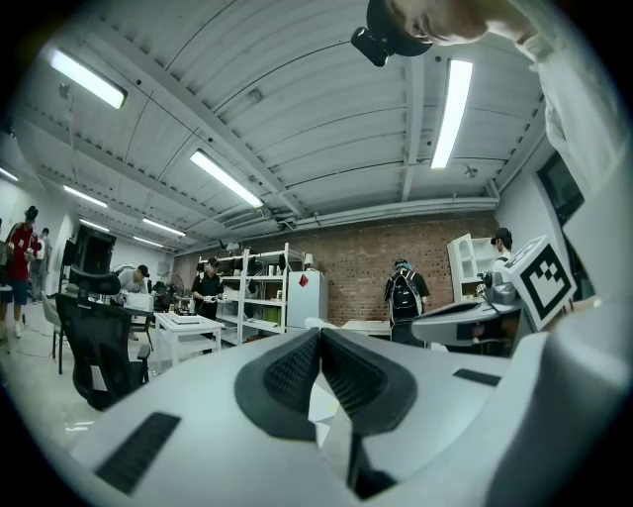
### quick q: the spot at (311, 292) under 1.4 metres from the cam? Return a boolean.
false

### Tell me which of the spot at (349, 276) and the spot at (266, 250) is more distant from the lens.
The spot at (266, 250) is more distant.

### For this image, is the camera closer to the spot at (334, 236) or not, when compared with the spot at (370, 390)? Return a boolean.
false

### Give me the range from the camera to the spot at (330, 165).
The camera is 1.91 metres from the spot at (330, 165).

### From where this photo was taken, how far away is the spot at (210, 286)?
Maybe 2.16 metres.

